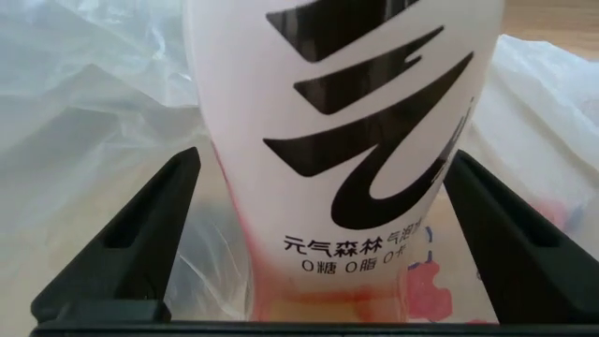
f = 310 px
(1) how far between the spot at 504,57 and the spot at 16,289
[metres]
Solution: 0.41 metres.
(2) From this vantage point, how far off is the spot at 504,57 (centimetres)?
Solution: 28 centimetres.
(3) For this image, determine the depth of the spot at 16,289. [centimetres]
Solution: 19 centimetres.
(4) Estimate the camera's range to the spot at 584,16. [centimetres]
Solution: 25 centimetres.
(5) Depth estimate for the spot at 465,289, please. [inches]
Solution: 6 inches.
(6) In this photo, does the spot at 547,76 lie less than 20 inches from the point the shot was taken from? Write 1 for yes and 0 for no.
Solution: 1
